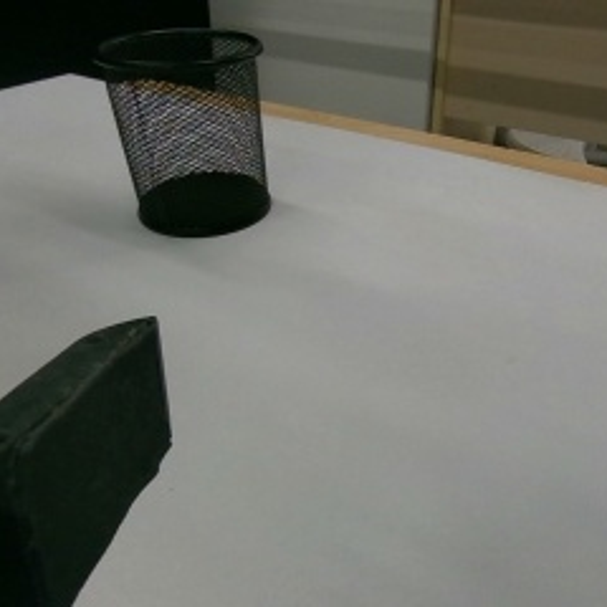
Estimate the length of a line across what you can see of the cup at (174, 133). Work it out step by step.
True span ≈ 7.8 cm
Opposite edges: (119, 136), (262, 129)
Span in the image = √((262 - 119)² + (136 - 129)²) = 143 px
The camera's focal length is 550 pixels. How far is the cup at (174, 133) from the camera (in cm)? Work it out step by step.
Distance = focal length × true span / span in the image = 550 × 7.8 / 143 = 30.0 cm
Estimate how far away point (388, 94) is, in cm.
153.7
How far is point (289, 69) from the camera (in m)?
1.648
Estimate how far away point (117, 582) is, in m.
0.157
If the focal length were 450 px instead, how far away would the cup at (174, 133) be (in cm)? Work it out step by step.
Distance = focal length × true span / span in the image = 450 × 7.8 / 143 = 24.5 cm
